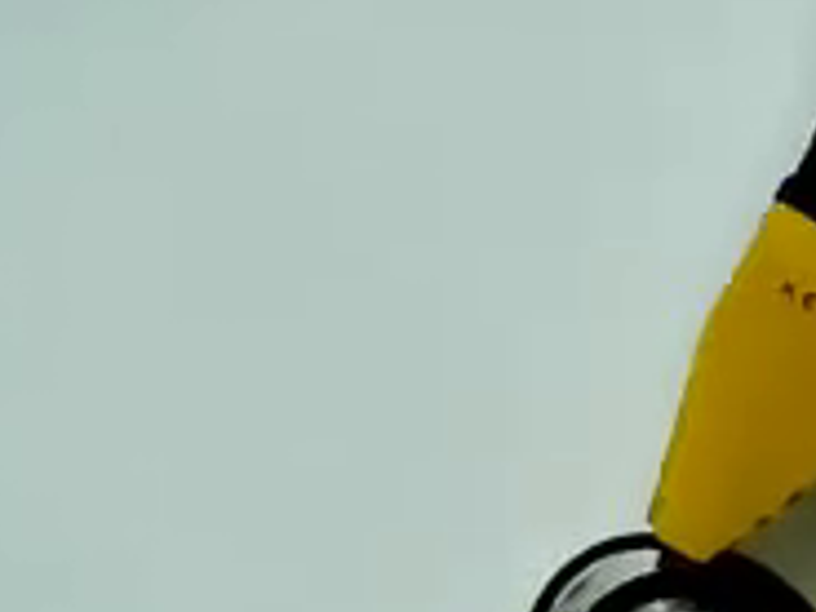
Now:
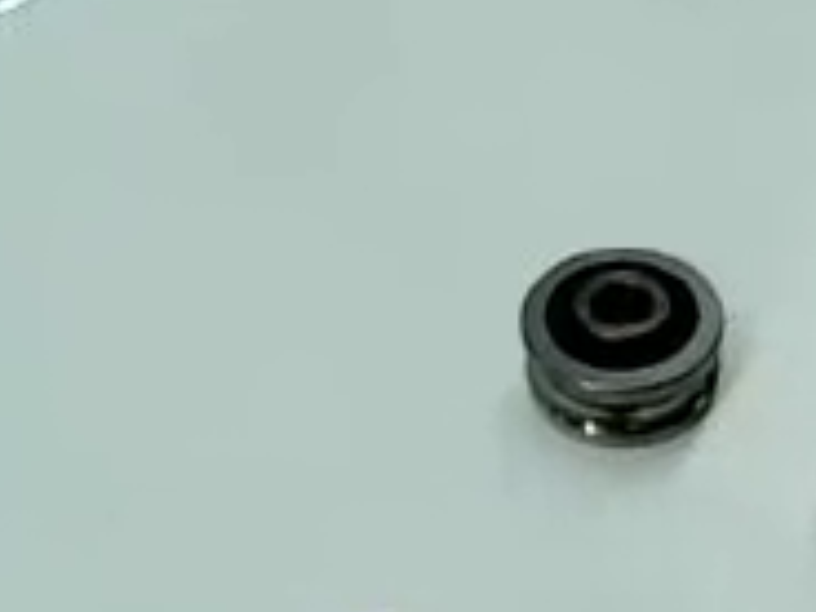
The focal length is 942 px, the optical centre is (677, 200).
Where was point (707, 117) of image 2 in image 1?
[661, 253]
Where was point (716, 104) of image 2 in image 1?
[665, 228]
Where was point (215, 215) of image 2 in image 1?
[79, 554]
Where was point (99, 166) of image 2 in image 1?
out of view
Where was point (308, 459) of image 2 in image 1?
out of view
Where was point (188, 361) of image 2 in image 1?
out of view
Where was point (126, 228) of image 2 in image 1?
out of view
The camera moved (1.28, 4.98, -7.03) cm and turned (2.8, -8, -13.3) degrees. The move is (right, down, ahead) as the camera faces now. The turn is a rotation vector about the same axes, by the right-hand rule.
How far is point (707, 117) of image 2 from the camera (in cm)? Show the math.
Match in image 1: (661, 253)
Lens distortion: small
Without the rotation = (661, 253) rotated by (-2.8, 8, 13.3) degrees = (775, 310)
Disparity in y = 310 - 117 = 193 px
Pixels from centre = 310 - 200 = 110 px
Depth = (focal length * move down - pixels from centre * move ahead) / disparity = (942 * 4.98 - 110 * (-7.03)) / 193 = (4691.16 - (-773.3)) / 193 = 5464.46 / 193 = 28.3 cm
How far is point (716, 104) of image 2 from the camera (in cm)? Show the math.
Match in image 1: (665, 228)
Lens distortion: small
Without the rotation = (665, 228) rotated by (-2.8, 8, 13.3) degrees = (785, 286)
Disparity in y = 286 - 104 = 182 px
Pixels from centre = 286 - 200 = 86 px
Depth = (focal length * move down - pixels from centre * move ahead) / disparity = (942 * 4.98 - 86 * (-7.03)) / 182 = (4691.16 - (-604.58)) / 182 = 5295.74 / 182 = 29.1 cm
